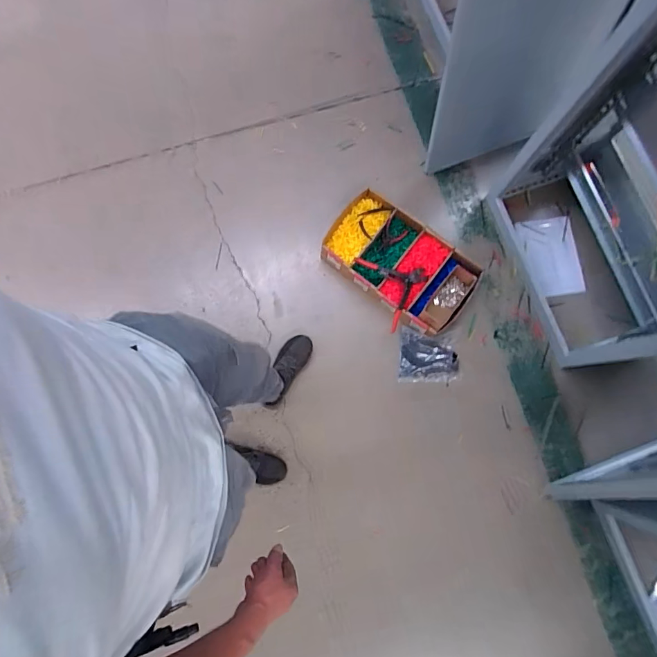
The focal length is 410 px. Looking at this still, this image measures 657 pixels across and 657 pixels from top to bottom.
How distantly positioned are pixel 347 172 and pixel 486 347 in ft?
2.772

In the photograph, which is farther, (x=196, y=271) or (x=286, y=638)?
(x=196, y=271)

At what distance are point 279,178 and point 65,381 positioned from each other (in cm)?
147.3

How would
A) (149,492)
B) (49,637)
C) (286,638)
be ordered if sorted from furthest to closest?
(286,638), (149,492), (49,637)

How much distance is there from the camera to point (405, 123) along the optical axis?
62.54 inches

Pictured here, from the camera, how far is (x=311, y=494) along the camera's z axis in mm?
1413

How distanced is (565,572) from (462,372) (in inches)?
28.74

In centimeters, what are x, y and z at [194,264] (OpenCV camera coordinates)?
(-50.8, -24.1, 156.2)

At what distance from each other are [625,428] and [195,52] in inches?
90.92

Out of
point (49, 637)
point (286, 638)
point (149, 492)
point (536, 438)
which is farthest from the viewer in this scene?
point (536, 438)

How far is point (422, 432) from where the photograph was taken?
4.642 feet

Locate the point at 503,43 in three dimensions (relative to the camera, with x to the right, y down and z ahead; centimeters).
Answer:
(56.7, -92.3, 133.8)

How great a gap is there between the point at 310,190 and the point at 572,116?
878mm

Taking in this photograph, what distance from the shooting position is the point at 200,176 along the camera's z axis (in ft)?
5.126

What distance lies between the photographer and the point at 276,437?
139.3 cm

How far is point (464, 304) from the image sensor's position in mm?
1397

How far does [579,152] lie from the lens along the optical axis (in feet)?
4.442

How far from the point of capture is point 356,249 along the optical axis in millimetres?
1470

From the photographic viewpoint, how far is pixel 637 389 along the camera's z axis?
167.6 cm

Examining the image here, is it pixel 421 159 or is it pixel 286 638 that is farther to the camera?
pixel 421 159

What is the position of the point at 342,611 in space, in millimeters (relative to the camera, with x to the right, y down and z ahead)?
(44, 898, 1306)

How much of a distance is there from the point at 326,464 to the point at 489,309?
2.626 ft

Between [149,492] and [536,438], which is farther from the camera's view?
[536,438]
